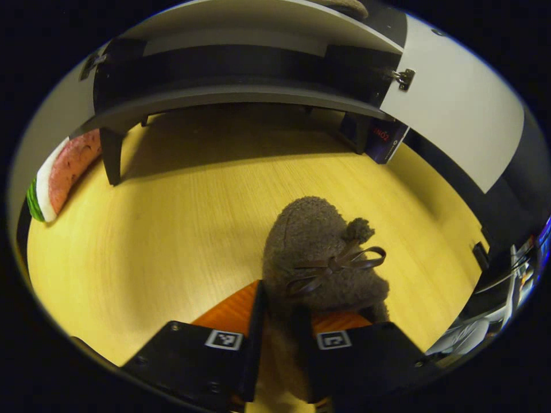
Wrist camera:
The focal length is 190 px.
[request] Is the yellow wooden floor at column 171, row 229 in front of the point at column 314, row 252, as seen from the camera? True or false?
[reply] False.
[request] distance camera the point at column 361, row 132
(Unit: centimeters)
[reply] Roughly 32.8 cm from the viewpoint.
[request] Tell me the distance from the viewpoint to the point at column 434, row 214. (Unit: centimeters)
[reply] The camera is 27.9 cm from the point at column 434, row 214.
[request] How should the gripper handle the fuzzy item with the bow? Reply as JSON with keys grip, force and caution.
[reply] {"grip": "close both fingers around the soft body", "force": "light to moderate", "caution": "avoid snagging or pulling the bow"}
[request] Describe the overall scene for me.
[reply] A fisheye view looks down on a yellow wood-look surface, with two black and orange gripper fingers around a fuzzy brown item that has a ribbon bow. A dark and white raised shelf or stand is at the back, with something like a watermelon slice to the left and a dark box near its right leg. Some clutter shows at the far right edge.
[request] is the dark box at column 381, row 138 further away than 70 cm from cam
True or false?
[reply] False.
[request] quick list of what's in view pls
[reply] Gripper fingers, fuzzy brown item, watermelon-slice-like object, raised shelf or stand, dark box, wooden surface
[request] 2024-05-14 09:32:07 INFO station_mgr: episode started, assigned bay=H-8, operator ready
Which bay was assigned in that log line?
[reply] Bay H-8
